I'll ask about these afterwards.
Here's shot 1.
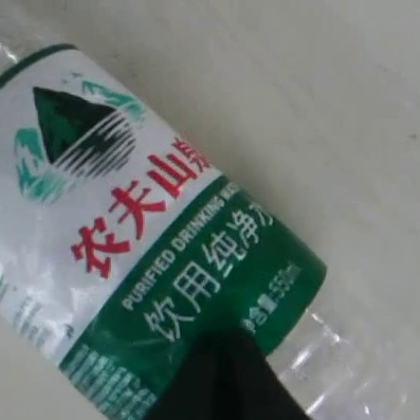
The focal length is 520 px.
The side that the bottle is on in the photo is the left.
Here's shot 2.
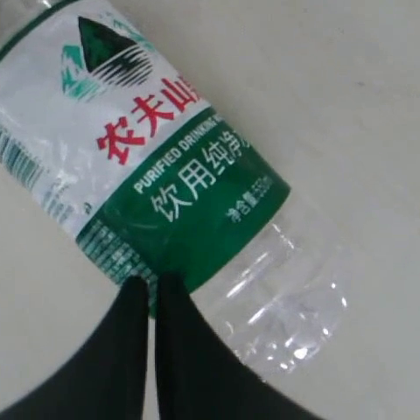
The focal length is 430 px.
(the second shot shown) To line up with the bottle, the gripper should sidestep right.
